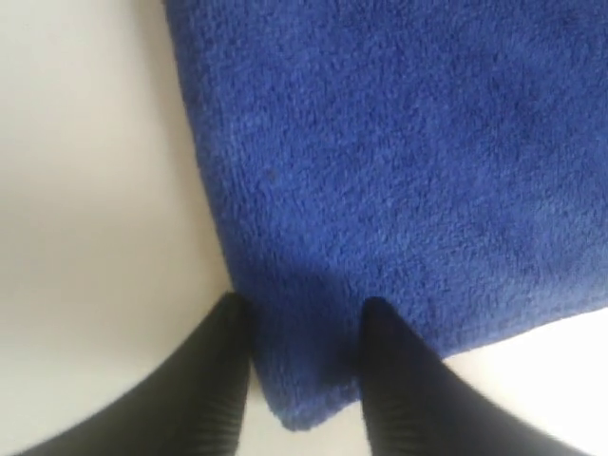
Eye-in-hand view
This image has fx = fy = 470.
depth at point (367, 131) = 4.8 inches
viewer distance to point (109, 68) = 4.3 inches
camera range to point (168, 259) = 4.7 inches
point (54, 439) depth (from camera) = 2.4 inches
